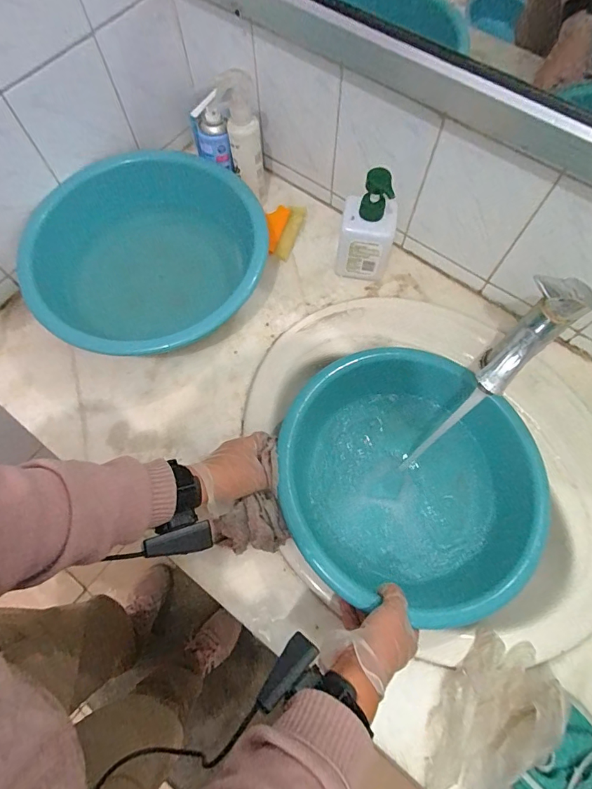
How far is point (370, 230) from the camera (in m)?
0.59
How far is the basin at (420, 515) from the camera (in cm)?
56.8
